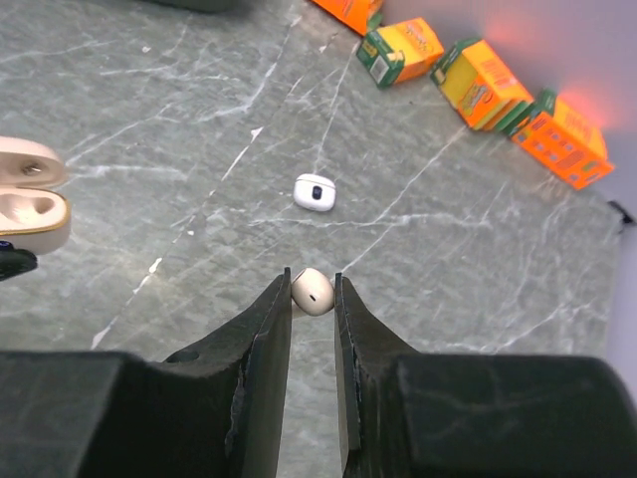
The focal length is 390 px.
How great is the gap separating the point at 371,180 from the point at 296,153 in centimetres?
11.2

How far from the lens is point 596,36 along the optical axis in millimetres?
548

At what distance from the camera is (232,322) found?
9.8 centimetres

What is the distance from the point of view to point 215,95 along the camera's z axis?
1.689 ft

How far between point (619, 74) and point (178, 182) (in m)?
0.639

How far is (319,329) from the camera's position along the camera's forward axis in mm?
92

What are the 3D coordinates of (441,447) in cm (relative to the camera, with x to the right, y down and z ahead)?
(0.9, 1.6, 2.9)

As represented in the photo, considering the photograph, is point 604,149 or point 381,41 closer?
point 381,41

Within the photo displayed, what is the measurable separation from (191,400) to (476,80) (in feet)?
2.169

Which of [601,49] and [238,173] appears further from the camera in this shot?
[601,49]

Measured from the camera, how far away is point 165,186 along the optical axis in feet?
1.488

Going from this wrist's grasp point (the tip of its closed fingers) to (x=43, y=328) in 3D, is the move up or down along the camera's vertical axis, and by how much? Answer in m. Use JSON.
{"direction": "down", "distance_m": 0.069}

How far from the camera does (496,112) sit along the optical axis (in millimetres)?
603

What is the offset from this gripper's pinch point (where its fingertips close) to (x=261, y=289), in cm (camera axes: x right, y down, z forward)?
(-6.9, 4.2, 30.2)

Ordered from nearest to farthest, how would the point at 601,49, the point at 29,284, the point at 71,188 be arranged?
the point at 29,284 → the point at 71,188 → the point at 601,49

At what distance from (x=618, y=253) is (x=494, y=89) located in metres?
0.371

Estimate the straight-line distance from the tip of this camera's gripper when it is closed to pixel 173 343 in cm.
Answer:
31.0

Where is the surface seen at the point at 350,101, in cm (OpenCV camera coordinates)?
(3.8, -20.3, 58.6)

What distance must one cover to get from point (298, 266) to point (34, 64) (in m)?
0.387

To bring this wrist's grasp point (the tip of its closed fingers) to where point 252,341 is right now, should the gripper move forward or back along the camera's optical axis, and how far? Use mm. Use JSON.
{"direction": "back", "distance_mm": 65}

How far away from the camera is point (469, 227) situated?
57.9cm

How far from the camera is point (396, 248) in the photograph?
527 millimetres

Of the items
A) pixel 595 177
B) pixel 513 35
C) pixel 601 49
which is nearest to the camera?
pixel 601 49

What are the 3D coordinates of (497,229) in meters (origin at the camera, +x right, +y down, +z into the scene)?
(0.262, -0.011, 0.596)

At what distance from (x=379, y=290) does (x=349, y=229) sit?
87 millimetres

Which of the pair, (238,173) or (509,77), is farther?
(509,77)

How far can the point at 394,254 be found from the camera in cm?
52.3
